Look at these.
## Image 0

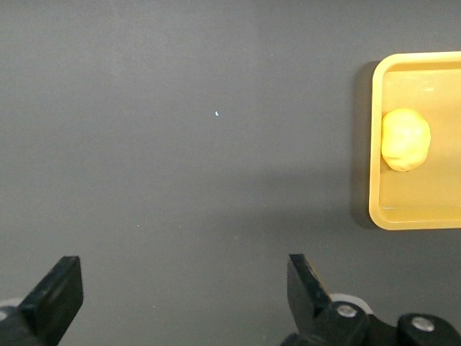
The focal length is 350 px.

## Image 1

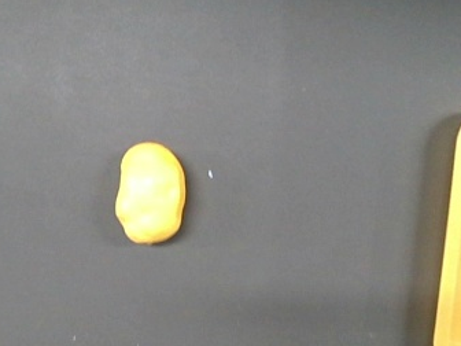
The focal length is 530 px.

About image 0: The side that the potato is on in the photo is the right.
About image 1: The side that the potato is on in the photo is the left.
